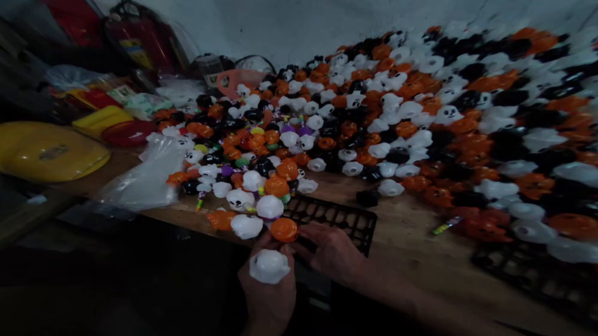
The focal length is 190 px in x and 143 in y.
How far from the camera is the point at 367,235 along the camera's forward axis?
311mm

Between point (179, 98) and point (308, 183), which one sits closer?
point (308, 183)

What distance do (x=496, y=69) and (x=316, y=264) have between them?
548 mm

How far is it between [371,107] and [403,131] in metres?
0.10

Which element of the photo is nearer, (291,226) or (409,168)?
(291,226)

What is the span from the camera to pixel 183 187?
1.238 feet

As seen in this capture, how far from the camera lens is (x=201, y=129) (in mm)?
434

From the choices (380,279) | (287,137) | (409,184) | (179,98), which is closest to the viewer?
(380,279)

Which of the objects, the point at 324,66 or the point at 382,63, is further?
the point at 324,66

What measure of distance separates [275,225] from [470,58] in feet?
1.74

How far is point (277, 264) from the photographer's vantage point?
170mm

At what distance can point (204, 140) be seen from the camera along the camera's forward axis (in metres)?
0.47

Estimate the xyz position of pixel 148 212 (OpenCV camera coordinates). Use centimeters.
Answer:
(-31.6, 12.5, 35.8)

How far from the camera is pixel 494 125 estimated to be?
350mm

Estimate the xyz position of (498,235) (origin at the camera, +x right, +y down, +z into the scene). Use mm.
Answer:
(277, 127, 282)

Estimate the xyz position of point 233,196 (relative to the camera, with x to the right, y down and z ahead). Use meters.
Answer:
(-0.091, 0.053, 0.250)

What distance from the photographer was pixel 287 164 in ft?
0.94

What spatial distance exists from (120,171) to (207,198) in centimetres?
37.6

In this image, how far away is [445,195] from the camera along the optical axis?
0.33m

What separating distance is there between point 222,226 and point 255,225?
46 mm

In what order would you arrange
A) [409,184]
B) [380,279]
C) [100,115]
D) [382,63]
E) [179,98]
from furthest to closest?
[179,98], [100,115], [382,63], [409,184], [380,279]

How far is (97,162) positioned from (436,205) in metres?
0.78

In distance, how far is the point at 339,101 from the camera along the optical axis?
44.7cm
